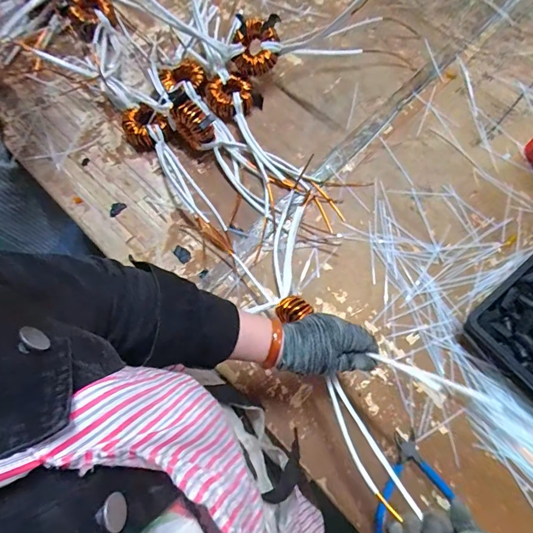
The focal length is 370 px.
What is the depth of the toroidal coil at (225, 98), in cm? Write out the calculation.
Edges: (230, 74), (230, 122)
Real span ≈ 9.3 cm
Span in the image = 122 - 74 = 48 px
Distance from the camera = focal length · real span / span in the image = 370 · 9.3 / 48 = 71.7 cm
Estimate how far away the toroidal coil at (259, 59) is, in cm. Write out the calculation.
Edges: (254, 17), (254, 77)
Real span ≈ 11.1 cm
Span in the image = 77 - 17 = 60 px
Distance from the camera = focal length · real span / span in the image = 370 · 11.1 / 60 = 68.5 cm
